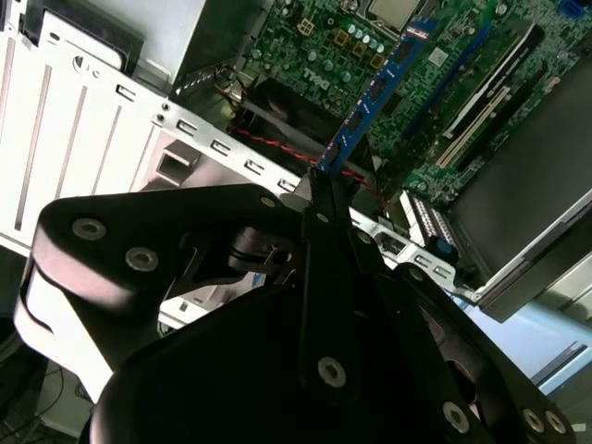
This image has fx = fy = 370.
**Question:** Find the distance between the spot at pixel <211, 326> and the camera. Measure in cm.
**Answer:** 7.0 cm

**Question:** What is the true 3D distance from the spot at pixel <70, 399> to the spot at pixel <38, 377>? Measure in cm.
**Answer:** 21.0 cm

**Question:** If you stretched a string from the spot at pixel <209, 249> straight to the spot at pixel <390, 153>, how long would it be? Measure in cm.
**Answer:** 29.4 cm

**Question:** Any idea how far the spot at pixel <54, 314> is from the spot at pixel <78, 342>? Measure in cm.
**Answer:** 0.9 cm

